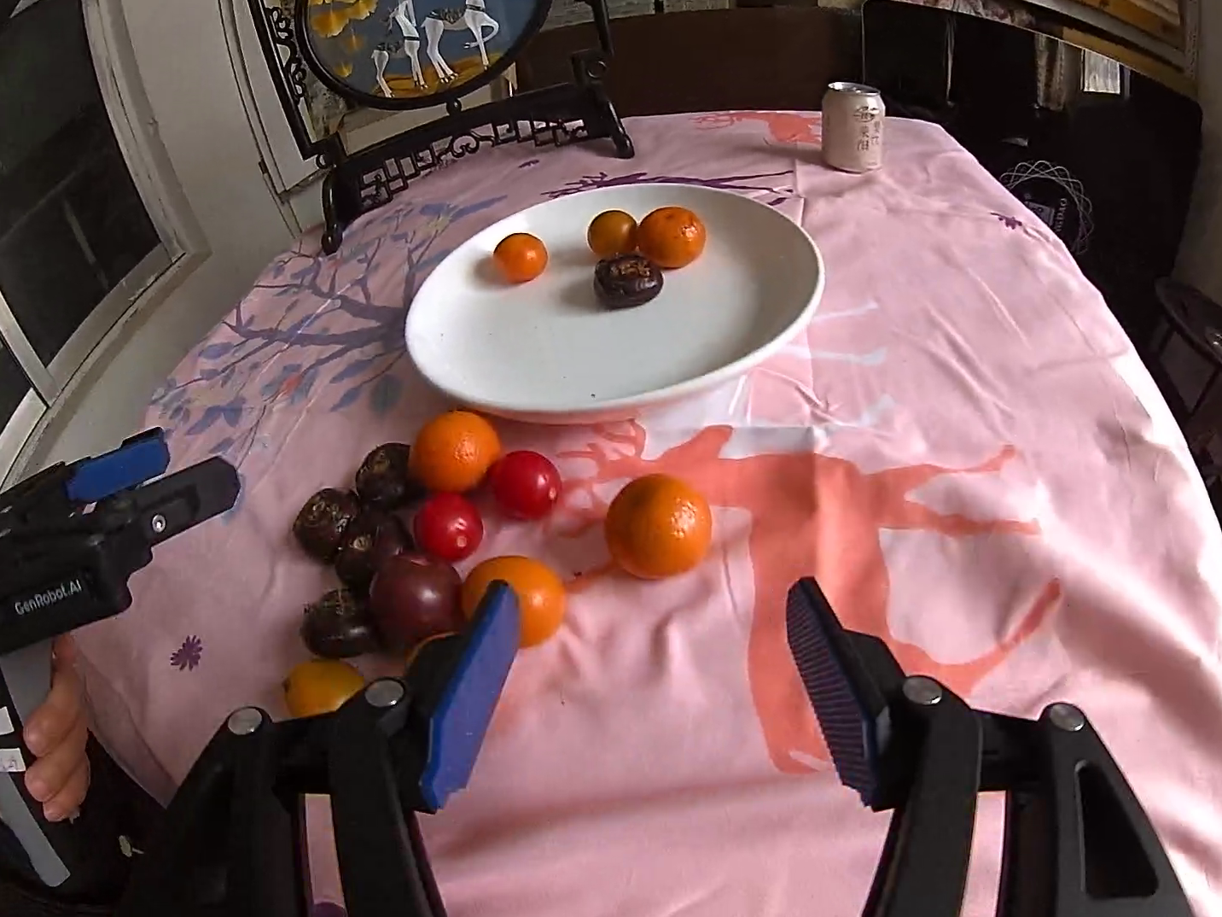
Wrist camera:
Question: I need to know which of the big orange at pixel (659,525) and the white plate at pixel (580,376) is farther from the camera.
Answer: The white plate.

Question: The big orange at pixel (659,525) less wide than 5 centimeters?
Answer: Yes.

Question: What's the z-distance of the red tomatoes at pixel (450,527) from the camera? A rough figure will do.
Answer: 21 centimeters.

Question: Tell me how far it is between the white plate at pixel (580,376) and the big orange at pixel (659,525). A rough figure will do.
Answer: 12 centimeters.

